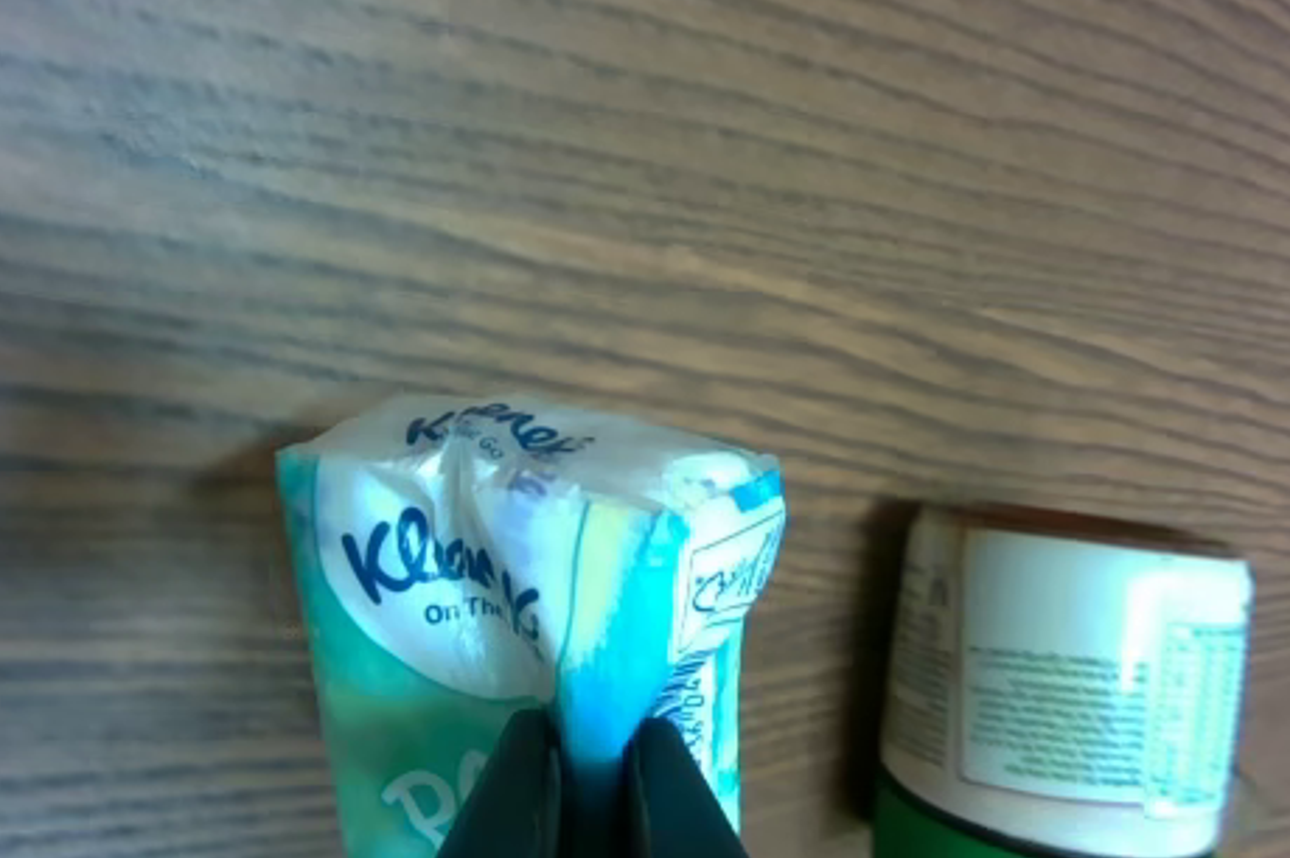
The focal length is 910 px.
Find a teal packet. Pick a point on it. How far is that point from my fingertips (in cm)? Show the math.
Where the fingertips would meet: at (618, 767), depth ≈ 9.5 cm
Teal packet: at (537, 536), depth ≈ 8.9 cm
Forward = object depth − fingertip depth = 8.9 − 9.5 = -0.6 cm
Right of the fingertips ≈ -0.8 cm
Down from the fingertips ≈ -2.5 cm
Straight-line distance = √(forward² + right² + down²) = √((-0.6)² + (-0.8)² + (-2.5)²) = 2.7 cm
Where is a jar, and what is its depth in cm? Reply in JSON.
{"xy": [1067, 651], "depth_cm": 16.8}
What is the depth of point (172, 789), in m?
0.137
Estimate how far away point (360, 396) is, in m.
0.147
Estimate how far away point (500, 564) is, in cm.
9.2
